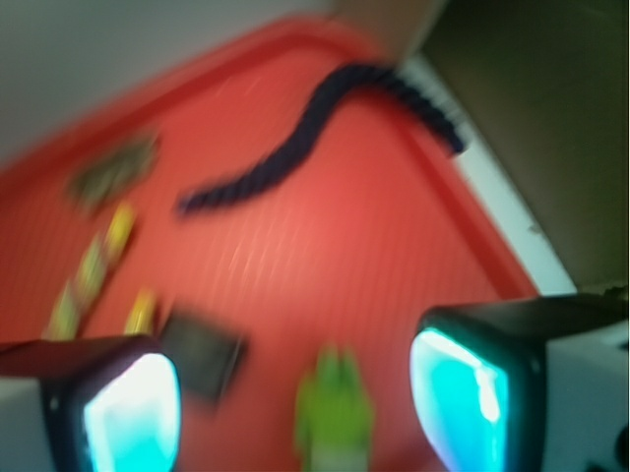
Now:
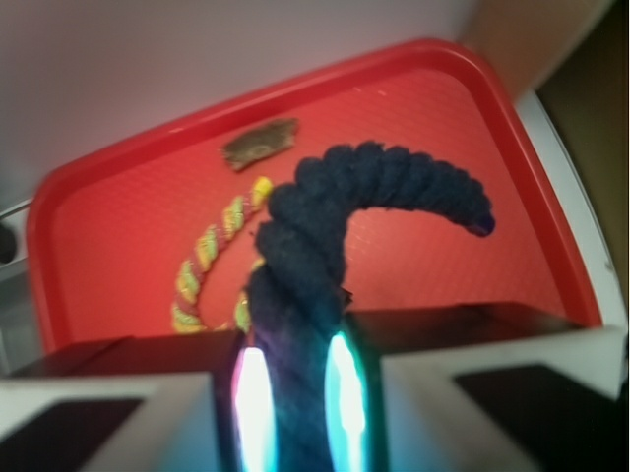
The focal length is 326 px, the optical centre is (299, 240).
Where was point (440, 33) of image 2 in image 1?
[304, 10]
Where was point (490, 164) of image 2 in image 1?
[386, 145]
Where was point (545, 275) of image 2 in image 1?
[469, 254]
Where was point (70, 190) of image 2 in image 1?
out of view
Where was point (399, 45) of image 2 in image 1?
[260, 30]
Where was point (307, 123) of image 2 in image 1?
[171, 135]
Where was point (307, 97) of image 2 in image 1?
[166, 105]
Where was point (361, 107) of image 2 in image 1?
[232, 106]
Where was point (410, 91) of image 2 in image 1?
[284, 80]
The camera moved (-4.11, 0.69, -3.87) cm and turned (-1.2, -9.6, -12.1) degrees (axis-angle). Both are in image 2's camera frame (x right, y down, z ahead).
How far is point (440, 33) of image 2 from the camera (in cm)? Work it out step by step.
In image 1: (304, 10)
Lens distortion: too large to triangulate
Depth ≈ 26.2 cm
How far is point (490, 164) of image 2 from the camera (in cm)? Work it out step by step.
In image 1: (386, 145)
Lens distortion: too large to triangulate
Depth ≈ 25.8 cm
